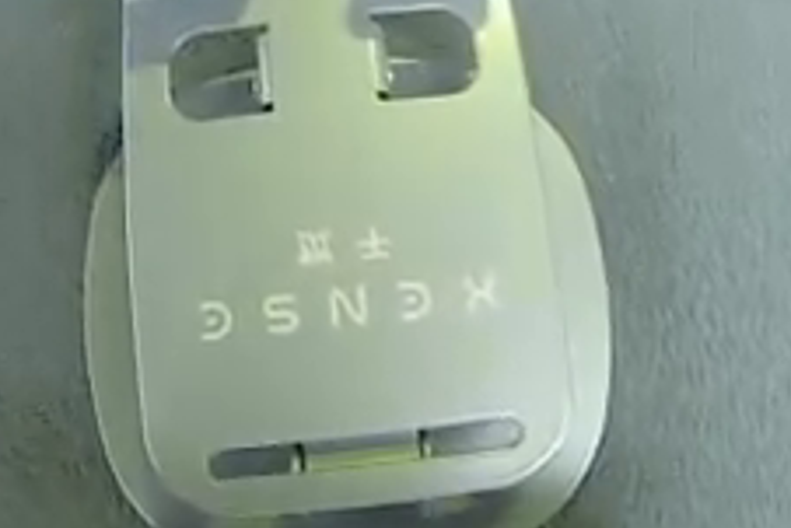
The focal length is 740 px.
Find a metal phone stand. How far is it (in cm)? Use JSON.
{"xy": [344, 264], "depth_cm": 9.8}
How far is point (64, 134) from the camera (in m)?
0.116
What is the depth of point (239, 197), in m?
0.098
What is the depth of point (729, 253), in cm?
11.9
